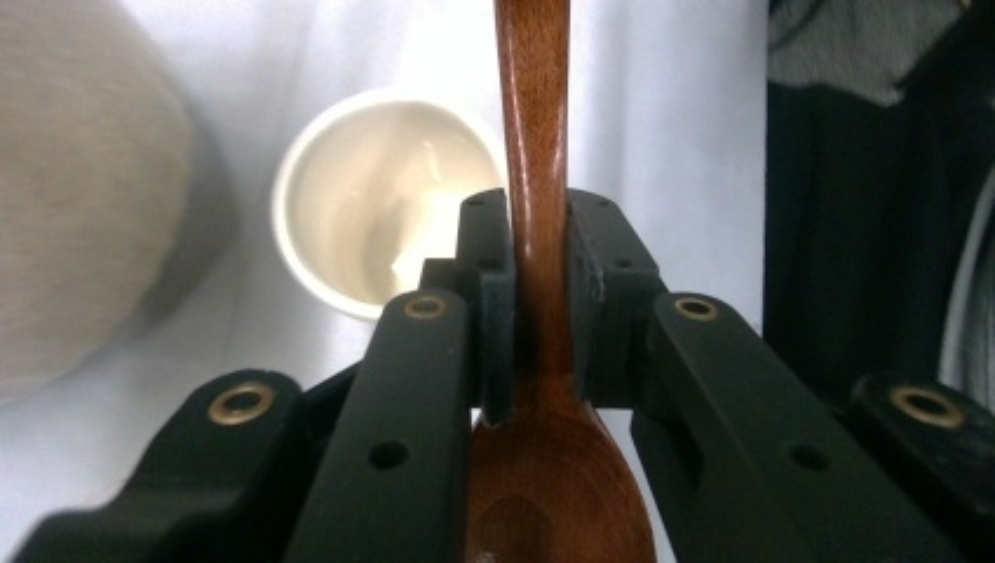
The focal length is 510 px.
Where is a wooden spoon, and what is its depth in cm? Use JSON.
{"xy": [557, 510], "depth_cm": 9.6}
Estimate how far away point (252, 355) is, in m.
0.192
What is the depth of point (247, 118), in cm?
21.3
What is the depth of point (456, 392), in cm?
6.4
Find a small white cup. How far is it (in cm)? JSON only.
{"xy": [393, 158], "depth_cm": 16.1}
